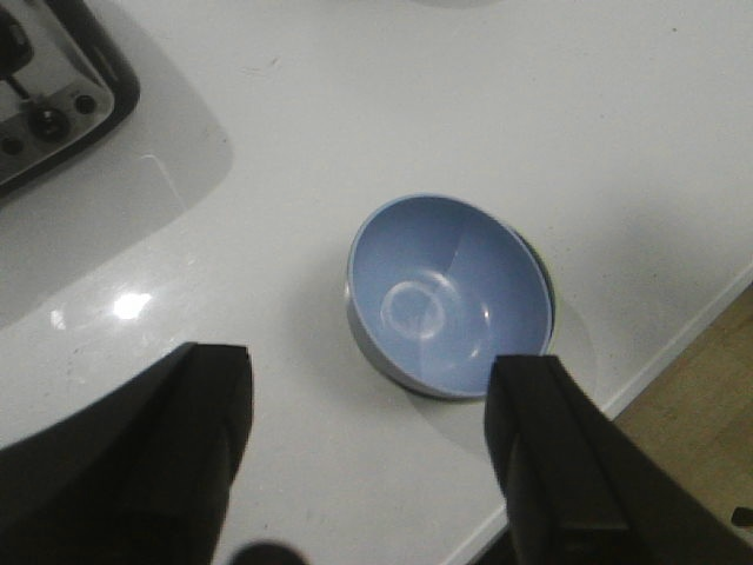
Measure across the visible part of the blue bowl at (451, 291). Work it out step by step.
Actual size ~ 13.3 cm
Edge pixels: (347, 297), (552, 297)
Size in pixels = 552 - 347 = 205 px
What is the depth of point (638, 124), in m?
0.492
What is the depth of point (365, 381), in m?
0.404
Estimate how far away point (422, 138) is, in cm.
48.8
